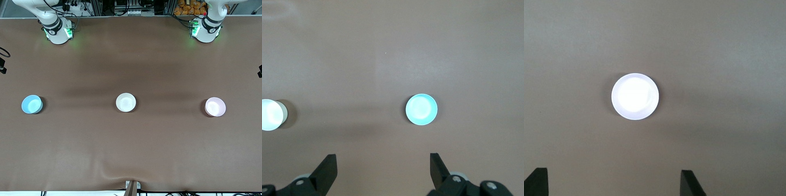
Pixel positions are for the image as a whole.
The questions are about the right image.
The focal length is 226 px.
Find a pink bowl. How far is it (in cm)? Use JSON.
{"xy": [635, 96], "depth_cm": 61.0}
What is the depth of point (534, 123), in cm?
62.8
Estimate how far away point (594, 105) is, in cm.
61.7
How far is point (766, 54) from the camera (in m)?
0.587
